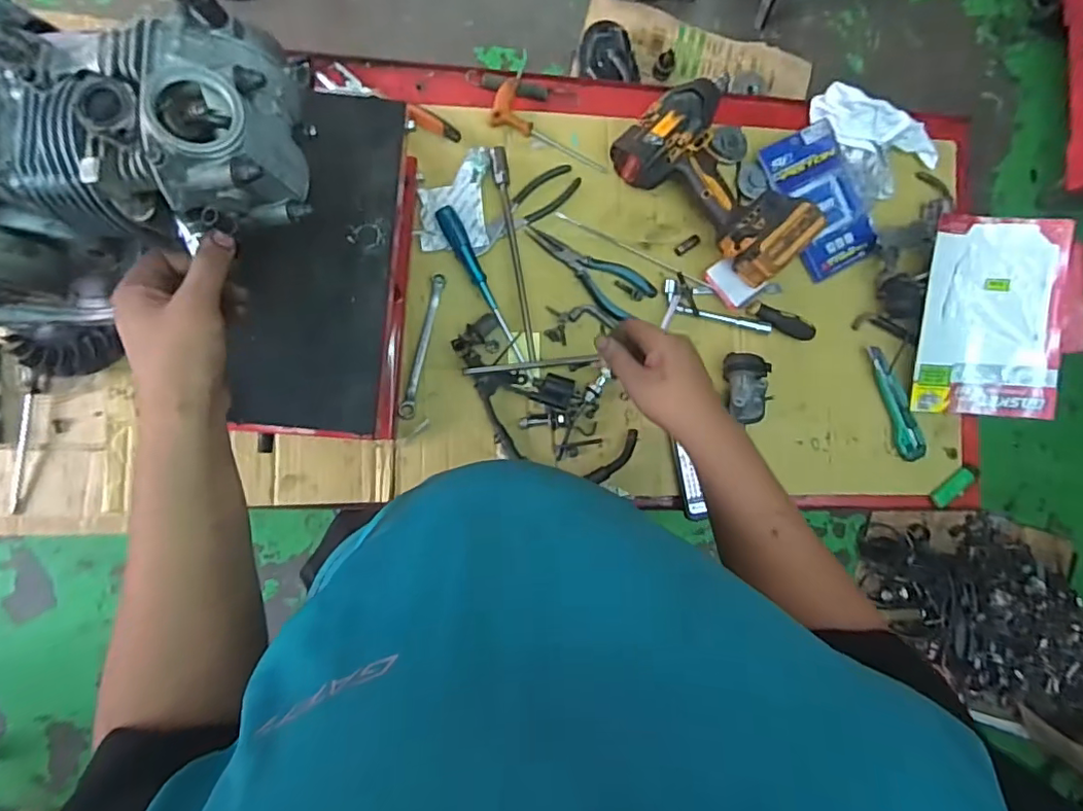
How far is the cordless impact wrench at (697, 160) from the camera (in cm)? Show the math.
Edge pixels: (650, 108), (792, 260)
Physical span parallel to the image plane ≈ 27.4 cm
Apparent span = √((792 − 650)² + (260 − 108)²) = 208 px
Focal length ≈ 580 px
Distance from the camera = focal length × physical span ÷ apparent span = 580 × 27.4 ÷ 208 = 76.4 cm
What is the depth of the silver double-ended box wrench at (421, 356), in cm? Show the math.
Edge pixels: (439, 273), (404, 420)
Physical span parallel to the image plane ≈ 19.6 cm
Apparent span = √((439 − 404)² + (420 − 273)²) = 151 px
Distance from the camera = focal length × physical span ÷ apparent span = 580 × 19.6 ÷ 151 = 75.3 cm
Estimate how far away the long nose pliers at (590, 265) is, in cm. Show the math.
Edge pixels: (528, 226), (620, 322)
Physical span parallel to the image plane ≈ 17.8 cm
Apparent span = √((620 − 528)² + (322 − 226)²) = 133 px
Distance from the camera = focal length × physical span ÷ apparent span = 580 × 17.8 ÷ 133 = 77.6 cm
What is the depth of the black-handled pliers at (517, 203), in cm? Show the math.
Edge pixels: (474, 245), (581, 179)
Physical span parallel to the image plane ≈ 16.8 cm
Apparent span = √((581 − 474)² + (245 − 179)²) = 126 px
Distance from the camera = focal length × physical span ÷ apparent span = 580 × 16.8 ÷ 126 = 77.3 cm
